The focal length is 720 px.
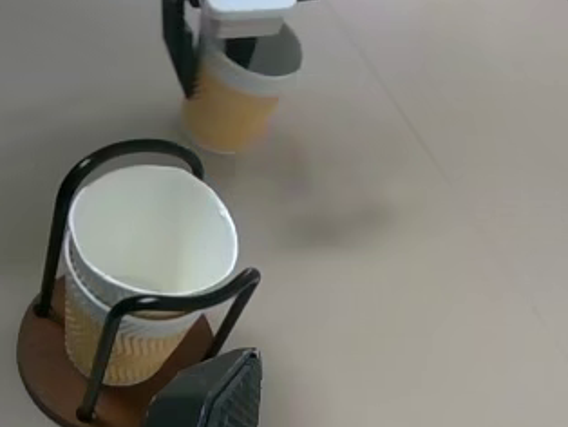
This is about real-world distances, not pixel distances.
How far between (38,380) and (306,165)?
0.25 metres

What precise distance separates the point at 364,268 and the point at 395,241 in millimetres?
43

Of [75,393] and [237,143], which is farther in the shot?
[237,143]

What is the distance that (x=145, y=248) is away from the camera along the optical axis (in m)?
0.35

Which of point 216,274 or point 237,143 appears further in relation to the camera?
point 237,143

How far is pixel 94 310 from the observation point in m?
0.32

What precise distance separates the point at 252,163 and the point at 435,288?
15.8 cm

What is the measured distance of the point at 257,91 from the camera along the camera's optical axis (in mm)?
455

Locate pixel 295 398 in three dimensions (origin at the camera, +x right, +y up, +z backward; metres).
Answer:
(0.007, -0.109, -0.416)

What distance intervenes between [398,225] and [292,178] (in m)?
0.09

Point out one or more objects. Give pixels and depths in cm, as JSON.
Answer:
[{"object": "loose paper cup", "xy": [237, 94], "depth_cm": 45.6}]

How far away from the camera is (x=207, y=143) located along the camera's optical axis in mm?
498

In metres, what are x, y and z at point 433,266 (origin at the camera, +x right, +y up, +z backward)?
(0.111, -0.040, -0.526)

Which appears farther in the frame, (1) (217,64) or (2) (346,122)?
(2) (346,122)

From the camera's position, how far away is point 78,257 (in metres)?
0.31

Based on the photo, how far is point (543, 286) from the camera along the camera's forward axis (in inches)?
22.09

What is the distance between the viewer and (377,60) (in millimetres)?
657

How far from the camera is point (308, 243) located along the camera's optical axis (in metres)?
0.49
